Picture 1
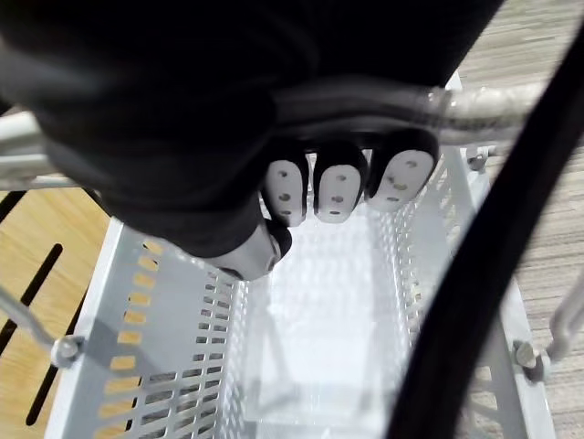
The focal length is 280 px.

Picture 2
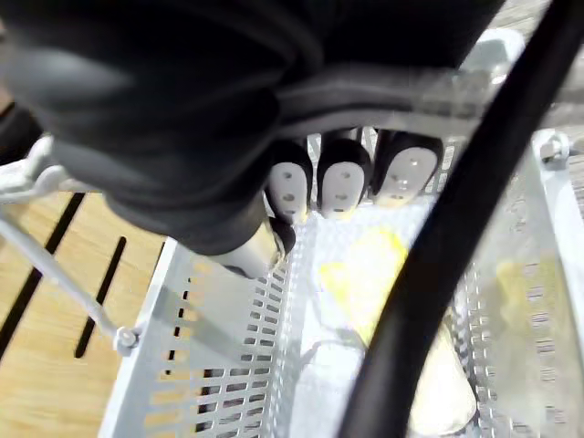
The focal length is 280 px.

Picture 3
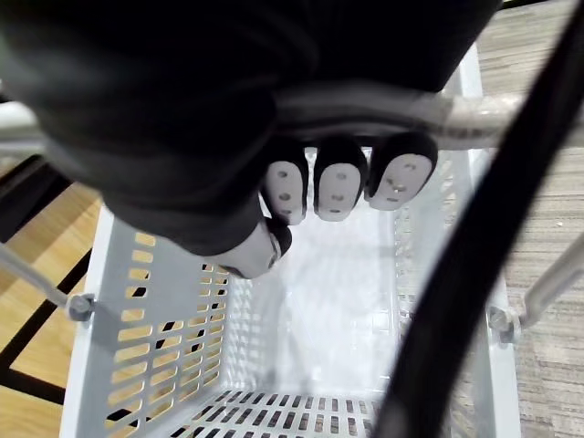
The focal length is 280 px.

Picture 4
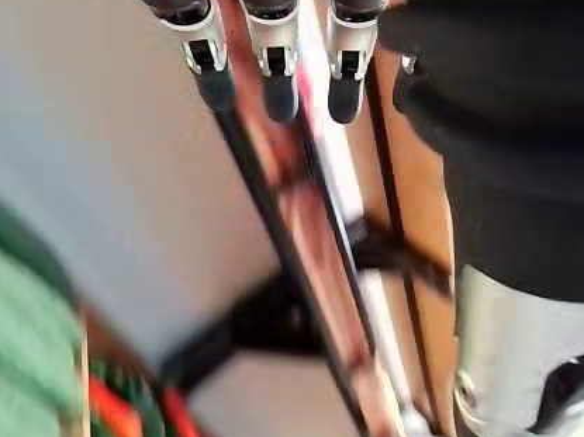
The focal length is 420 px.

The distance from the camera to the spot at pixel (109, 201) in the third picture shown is 6.2 cm.
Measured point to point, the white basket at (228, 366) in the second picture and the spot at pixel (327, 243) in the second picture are 19.0 cm apart.
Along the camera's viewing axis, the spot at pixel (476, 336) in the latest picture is 7.8 cm out.
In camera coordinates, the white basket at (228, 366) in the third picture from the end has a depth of 26.9 cm.
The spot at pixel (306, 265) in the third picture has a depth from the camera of 36.7 cm.
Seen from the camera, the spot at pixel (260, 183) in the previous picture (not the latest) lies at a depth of 7.7 cm.
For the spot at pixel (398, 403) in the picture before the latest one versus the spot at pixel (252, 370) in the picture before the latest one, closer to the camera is the spot at pixel (398, 403) in the picture before the latest one.
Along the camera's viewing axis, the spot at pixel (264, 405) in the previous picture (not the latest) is 29.9 cm out.
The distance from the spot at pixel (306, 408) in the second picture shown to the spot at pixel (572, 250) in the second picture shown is 27.8 cm.
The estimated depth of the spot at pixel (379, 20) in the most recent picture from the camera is 7.0 cm.
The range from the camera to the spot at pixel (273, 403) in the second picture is 31.8 cm.
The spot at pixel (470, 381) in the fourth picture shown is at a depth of 8.4 cm.
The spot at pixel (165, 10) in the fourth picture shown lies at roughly 11.8 cm from the camera.
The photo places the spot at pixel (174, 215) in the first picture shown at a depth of 6.8 cm.
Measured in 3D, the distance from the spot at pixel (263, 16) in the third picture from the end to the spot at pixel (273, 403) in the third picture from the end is 36.1 cm.
